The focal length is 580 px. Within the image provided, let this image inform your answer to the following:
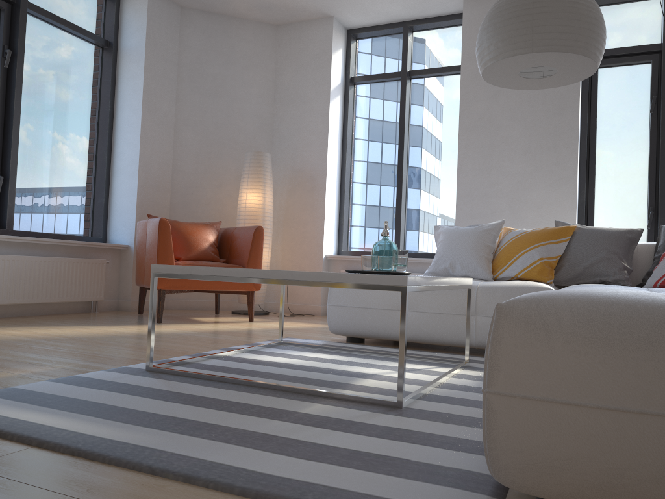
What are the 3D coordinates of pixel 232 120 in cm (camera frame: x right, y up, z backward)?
(-102, 131, -587)

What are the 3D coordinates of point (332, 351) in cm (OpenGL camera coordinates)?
(0, -55, -314)

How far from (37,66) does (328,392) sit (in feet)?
13.9

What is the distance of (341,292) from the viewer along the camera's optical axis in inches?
141

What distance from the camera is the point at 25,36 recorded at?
456 centimetres

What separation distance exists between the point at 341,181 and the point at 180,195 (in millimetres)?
1642

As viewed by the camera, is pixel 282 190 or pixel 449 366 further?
pixel 282 190

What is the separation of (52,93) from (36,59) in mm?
293

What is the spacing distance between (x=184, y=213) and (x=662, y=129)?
437 centimetres

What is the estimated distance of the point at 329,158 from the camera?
578cm

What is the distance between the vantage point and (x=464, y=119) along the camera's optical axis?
518 centimetres

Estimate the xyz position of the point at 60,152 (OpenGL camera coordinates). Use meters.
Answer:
(-2.38, 0.85, -5.04)

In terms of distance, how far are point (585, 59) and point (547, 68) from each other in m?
0.48

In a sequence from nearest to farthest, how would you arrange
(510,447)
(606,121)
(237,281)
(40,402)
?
(510,447)
(40,402)
(237,281)
(606,121)

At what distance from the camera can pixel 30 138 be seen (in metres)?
4.76

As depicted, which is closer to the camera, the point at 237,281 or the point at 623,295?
the point at 623,295

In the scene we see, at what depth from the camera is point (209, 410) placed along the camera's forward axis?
68.6 inches

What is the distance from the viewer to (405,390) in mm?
2173

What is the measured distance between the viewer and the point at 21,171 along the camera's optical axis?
185 inches

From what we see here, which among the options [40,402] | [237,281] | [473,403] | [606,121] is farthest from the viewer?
[606,121]

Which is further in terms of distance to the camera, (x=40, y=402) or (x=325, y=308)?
(x=325, y=308)

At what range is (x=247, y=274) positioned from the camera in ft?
7.09

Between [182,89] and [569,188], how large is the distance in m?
3.74
